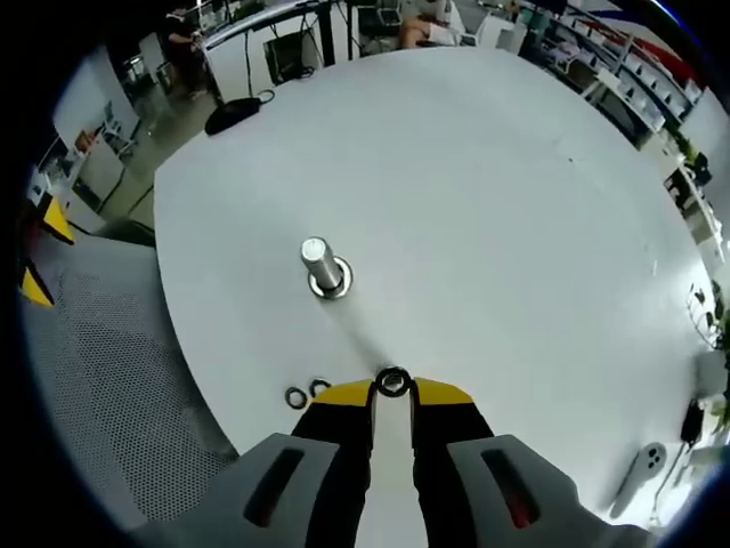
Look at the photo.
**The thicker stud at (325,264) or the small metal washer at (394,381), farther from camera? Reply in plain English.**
The thicker stud is deeper.

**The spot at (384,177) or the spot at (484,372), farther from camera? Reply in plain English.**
The spot at (384,177) is deeper.

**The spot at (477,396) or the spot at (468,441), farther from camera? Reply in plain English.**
The spot at (477,396) is deeper.

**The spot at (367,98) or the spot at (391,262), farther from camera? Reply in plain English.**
The spot at (367,98) is deeper.

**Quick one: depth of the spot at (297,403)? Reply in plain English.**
It's roughly 16.8 centimeters from the lens.

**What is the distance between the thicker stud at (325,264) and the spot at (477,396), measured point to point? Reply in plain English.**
Straight line: 15.9 centimeters.

